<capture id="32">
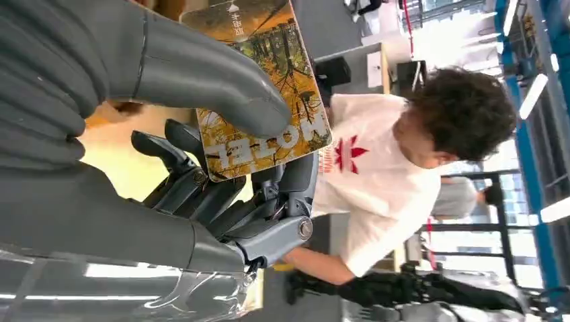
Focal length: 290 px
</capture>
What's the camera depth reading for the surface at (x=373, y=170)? Around 80.5 centimeters.
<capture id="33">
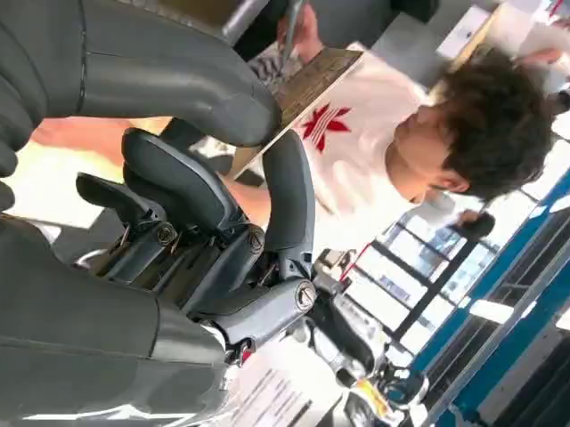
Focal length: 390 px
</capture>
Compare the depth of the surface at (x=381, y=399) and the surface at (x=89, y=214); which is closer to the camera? The surface at (x=89, y=214).
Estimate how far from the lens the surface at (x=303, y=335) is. Around 176.5 centimeters.
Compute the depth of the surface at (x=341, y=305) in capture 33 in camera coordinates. Around 197.8 centimeters.
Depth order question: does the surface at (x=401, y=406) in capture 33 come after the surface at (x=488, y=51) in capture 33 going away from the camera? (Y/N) N.
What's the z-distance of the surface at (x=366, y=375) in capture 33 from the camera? Around 181.0 centimeters.
